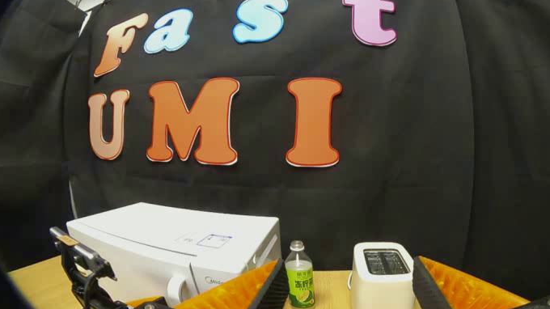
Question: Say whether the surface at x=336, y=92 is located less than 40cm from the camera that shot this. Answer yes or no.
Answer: no

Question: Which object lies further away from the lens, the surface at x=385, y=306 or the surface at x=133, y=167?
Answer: the surface at x=133, y=167

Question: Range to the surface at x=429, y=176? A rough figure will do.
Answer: about 73cm

